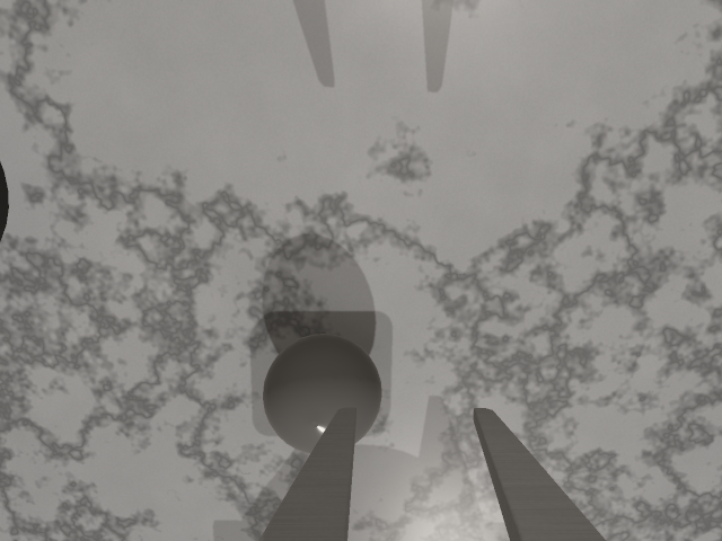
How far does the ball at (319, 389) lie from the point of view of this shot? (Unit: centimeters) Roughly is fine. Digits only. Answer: 19
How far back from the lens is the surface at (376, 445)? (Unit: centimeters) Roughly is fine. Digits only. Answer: 24
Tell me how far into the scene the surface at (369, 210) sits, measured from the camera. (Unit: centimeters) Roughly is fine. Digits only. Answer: 21
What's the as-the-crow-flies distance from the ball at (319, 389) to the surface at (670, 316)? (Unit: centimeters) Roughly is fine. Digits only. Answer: 14
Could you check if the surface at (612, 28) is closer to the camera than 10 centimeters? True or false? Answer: False
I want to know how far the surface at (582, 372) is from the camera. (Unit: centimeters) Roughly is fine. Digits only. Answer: 22
